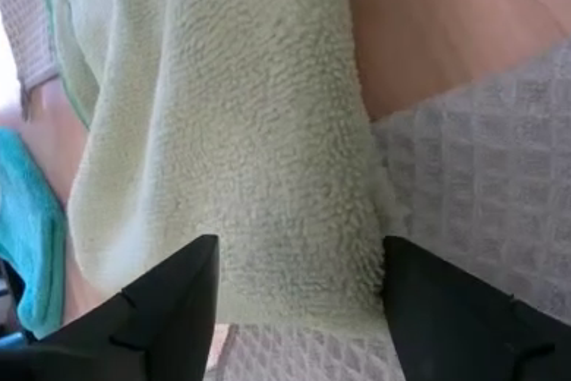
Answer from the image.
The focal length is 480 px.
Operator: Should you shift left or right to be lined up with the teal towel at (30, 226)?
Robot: left
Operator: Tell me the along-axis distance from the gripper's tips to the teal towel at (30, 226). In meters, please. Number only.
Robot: 0.276
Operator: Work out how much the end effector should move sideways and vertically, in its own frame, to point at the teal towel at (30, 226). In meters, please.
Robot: 0.213 to the left / 0.125 down
